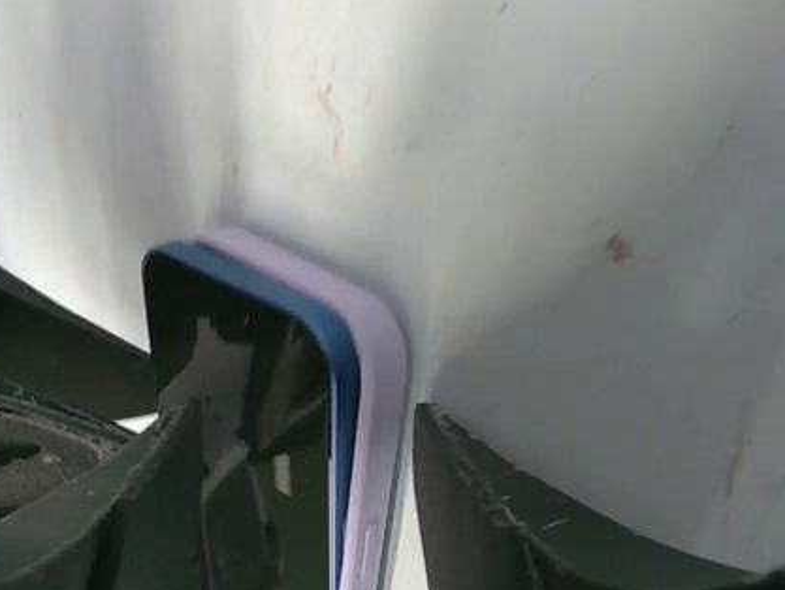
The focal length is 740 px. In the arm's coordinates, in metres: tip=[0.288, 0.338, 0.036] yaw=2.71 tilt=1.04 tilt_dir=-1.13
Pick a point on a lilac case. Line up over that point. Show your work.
Lilac case: pixel (377, 336)
Going straight down, the gripper lands at: (315, 413)
Gap right in the picture ≈ 0.007 m
Gap up in the picture ≈ 0.015 m
Picture right, in the arm's axes = (cos(yaw), sin(yaw)) = (cos(2.71), sin(2.71)) = (-0.908, 0.418)
Picture up, in the arm's axes = (-sin(yaw), cos(yaw)) = (-0.418, -0.908)
Move = gap right × picture right + gap up × picture up = 0.007 × (-0.908, 0.418) + 0.015 × (-0.418, -0.908) = (-0.013, -0.011) m
Goal = tip + move = (0.288, 0.338) + (-0.013, -0.011) = (0.275, 0.327) m
Distance to move = √((-0.013)² + (-0.011)²) = 0.017 m
Lined up before moving (within 0.02 m)? 0.017 < 0.02, so yes
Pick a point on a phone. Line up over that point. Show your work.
Phone: pixel (243, 345)
Going straight down, the gripper lands at: (315, 413)
Gap right in the picture ≈ -0.025 m
Gap up in the picture ≈ 0.008 m
Picture right, in the arm's axes = (cos(yaw), sin(yaw)) = (cos(2.71), sin(2.71)) = (-0.908, 0.418)
Picture up, in the arm's axes = (-sin(yaw), cos(yaw)) = (-0.418, -0.908)
Move = gap right × picture right + gap up × picture up = -0.025 × (-0.908, 0.418) + 0.008 × (-0.418, -0.908) = (0.019, -0.018) m
Goal = tip + move = (0.288, 0.338) + (0.019, -0.018) = (0.307, 0.320) m
Distance to move = √(0.019² + (-0.018)²) = 0.026 m
Lined up before moving (within 0.02 m)? 0.026 ≥ 0.02, so no
